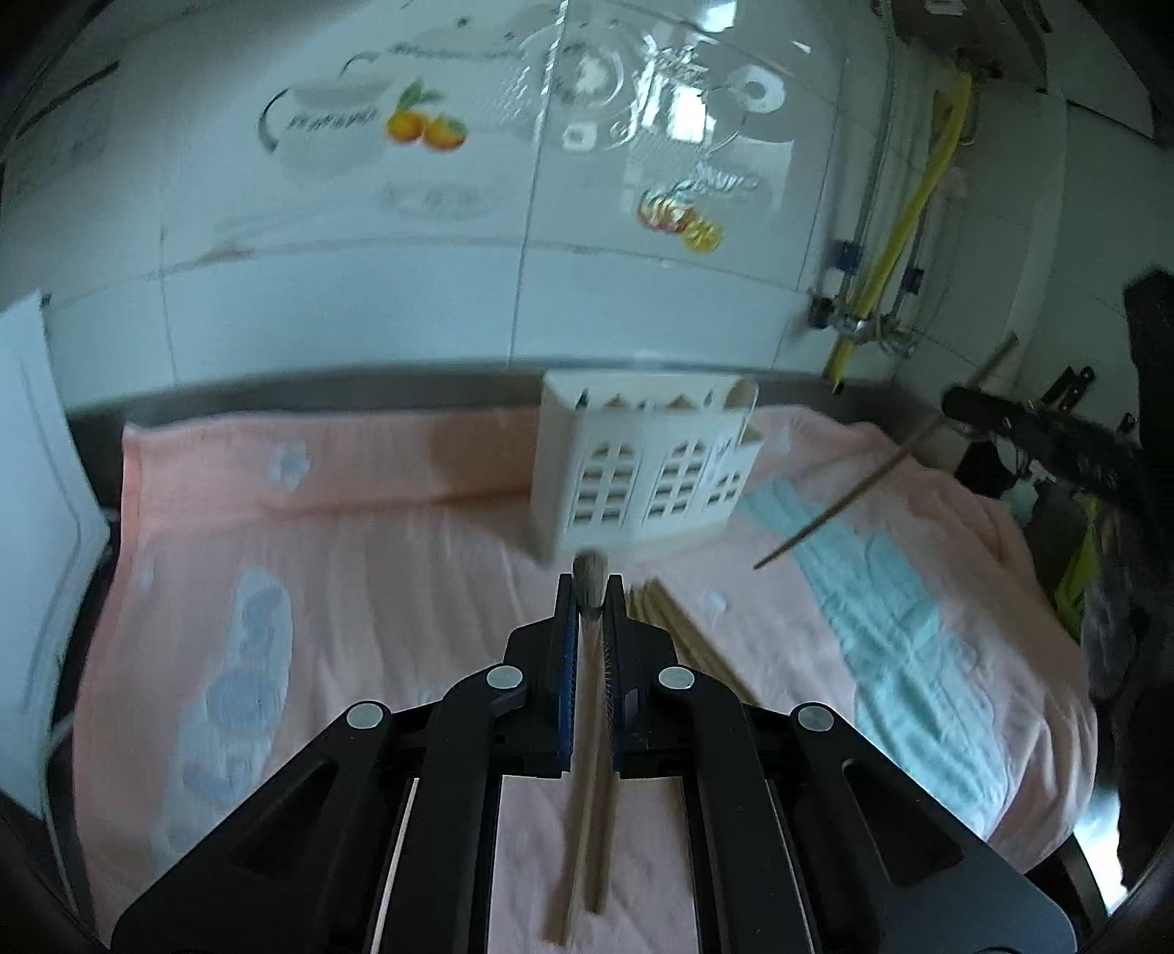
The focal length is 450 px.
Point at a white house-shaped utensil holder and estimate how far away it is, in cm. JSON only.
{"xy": [642, 461], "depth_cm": 31.6}
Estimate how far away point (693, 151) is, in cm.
33.6
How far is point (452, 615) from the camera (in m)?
0.30
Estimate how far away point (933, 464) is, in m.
0.57
